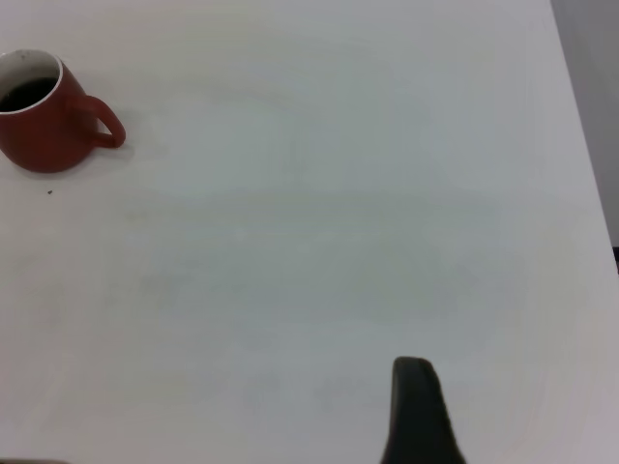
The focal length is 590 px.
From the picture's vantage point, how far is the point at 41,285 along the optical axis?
519 mm

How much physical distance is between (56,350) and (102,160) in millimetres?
196

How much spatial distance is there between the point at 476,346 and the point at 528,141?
0.763 feet

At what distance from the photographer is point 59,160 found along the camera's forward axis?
56.7 centimetres

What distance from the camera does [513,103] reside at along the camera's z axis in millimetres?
625

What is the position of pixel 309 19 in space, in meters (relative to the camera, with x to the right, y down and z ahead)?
(0.007, -0.254, 0.690)

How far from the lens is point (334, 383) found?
47.5cm

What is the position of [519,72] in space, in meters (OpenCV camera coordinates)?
(0.235, -0.179, 0.647)

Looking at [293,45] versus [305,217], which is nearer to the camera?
[305,217]

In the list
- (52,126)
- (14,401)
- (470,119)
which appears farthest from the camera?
(470,119)

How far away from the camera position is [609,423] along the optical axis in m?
0.460

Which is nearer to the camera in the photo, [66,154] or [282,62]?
[66,154]

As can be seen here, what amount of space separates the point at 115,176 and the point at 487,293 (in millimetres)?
366

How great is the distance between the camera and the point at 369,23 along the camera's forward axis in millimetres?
688

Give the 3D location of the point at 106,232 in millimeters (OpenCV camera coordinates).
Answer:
(-182, -4, 546)

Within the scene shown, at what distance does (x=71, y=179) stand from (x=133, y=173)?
0.060 meters

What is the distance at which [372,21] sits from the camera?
689 millimetres

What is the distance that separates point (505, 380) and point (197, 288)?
0.878 ft

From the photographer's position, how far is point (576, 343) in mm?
492

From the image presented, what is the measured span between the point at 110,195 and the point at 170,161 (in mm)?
66

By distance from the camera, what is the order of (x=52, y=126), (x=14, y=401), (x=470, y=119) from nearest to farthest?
1. (x=14, y=401)
2. (x=52, y=126)
3. (x=470, y=119)

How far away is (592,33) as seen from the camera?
0.727 metres

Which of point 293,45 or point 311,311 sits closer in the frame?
point 311,311
